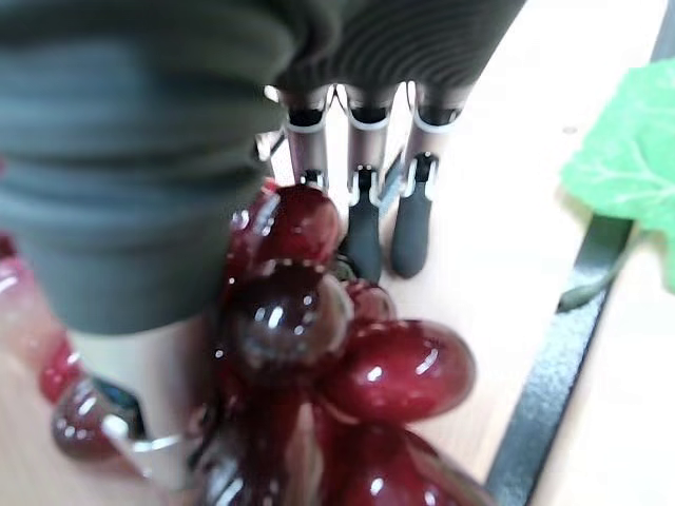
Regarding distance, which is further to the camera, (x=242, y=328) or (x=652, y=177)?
(x=652, y=177)

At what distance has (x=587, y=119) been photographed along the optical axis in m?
0.143

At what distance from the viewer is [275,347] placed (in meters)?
0.064

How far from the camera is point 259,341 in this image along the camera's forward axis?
0.065m

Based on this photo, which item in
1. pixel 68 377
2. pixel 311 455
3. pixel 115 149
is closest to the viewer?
pixel 115 149

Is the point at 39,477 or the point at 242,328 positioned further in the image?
the point at 39,477

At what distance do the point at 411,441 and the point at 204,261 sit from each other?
0.057 meters

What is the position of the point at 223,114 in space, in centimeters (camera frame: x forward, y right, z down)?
(4.7, -1.4, -2.2)

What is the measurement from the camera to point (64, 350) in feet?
0.316

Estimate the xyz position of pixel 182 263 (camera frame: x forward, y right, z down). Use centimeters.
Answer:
(5.4, -2.3, -0.1)

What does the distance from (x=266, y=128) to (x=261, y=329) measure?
0.120 feet

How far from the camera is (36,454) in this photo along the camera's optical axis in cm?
10.8

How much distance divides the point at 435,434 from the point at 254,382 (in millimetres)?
67

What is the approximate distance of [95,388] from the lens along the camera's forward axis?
64mm

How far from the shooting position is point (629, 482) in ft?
0.292

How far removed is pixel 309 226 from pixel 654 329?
0.113m

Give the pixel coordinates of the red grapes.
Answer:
(338, 349)

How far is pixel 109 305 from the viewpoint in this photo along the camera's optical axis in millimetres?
53
